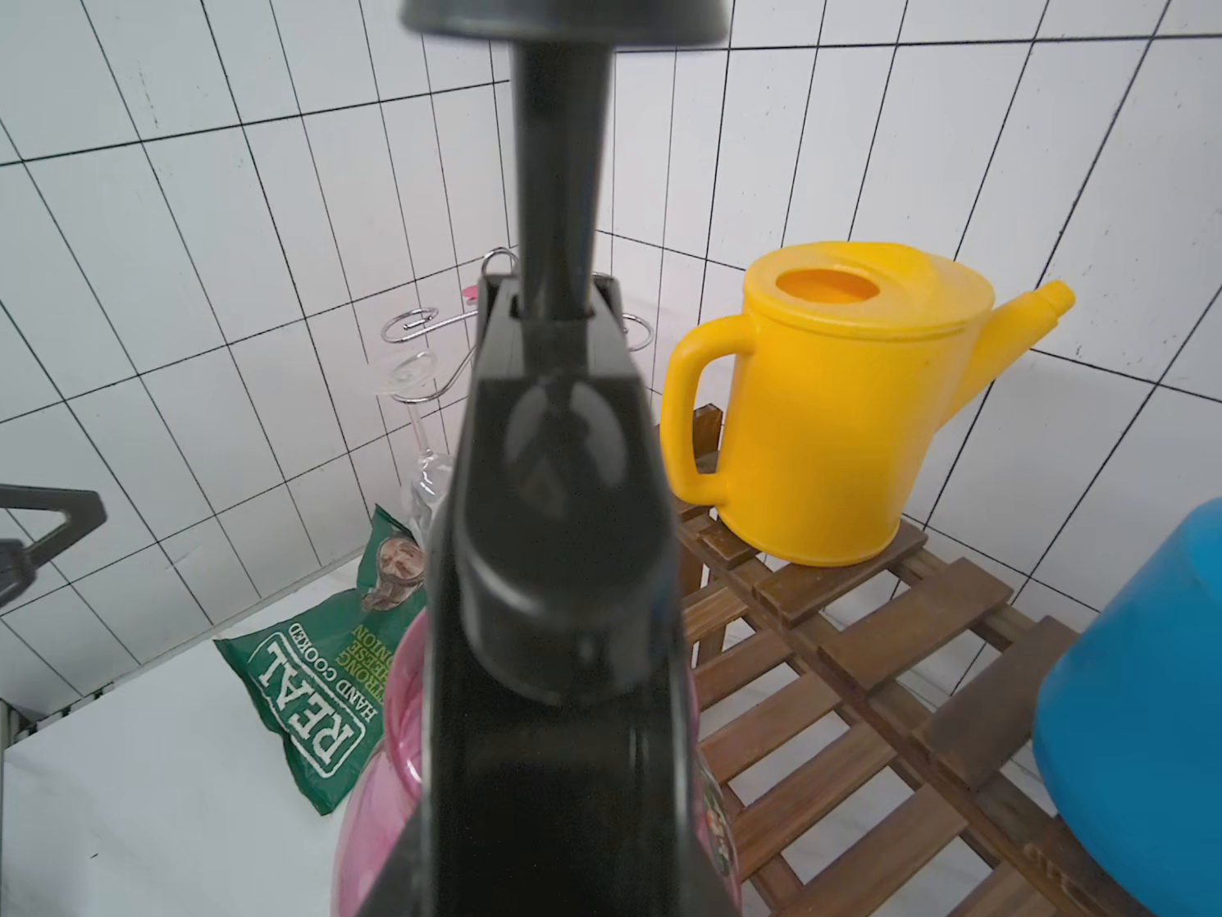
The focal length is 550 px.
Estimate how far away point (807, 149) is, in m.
0.445
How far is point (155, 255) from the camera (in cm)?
49.6
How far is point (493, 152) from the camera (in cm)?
65.8
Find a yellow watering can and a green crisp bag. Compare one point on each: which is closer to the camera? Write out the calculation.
Yellow watering can: pixel (868, 339), depth ≈ 20.9 cm
Green crisp bag: pixel (311, 664), depth ≈ 51.7 cm
Compare the depths: 20.9 < 51.7
Closer: yellow watering can
